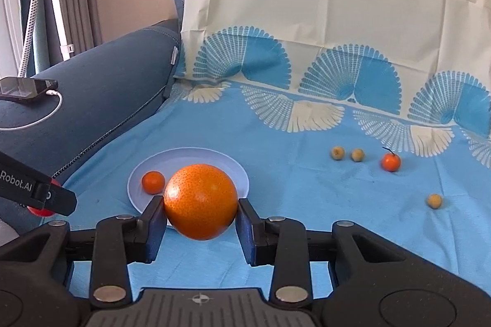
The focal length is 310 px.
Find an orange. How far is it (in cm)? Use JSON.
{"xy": [199, 195], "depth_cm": 12.2}
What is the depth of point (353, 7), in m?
0.638
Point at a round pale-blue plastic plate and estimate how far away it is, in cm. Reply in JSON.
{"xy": [167, 161], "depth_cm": 55.3}
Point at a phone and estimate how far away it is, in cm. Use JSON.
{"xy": [11, 89], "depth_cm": 48.2}
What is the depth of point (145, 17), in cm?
108.0
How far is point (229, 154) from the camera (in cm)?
58.5
